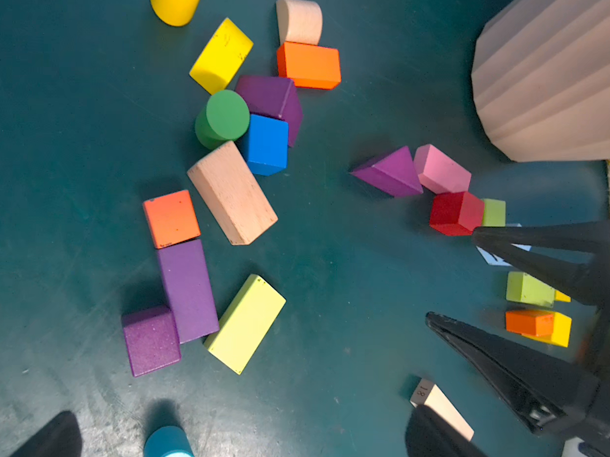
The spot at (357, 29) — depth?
It's about 30.3 centimeters away.
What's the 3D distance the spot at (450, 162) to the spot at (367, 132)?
Around 8.7 centimeters.
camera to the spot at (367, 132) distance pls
That's 30.8 centimeters.
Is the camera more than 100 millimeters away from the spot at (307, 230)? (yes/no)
Yes
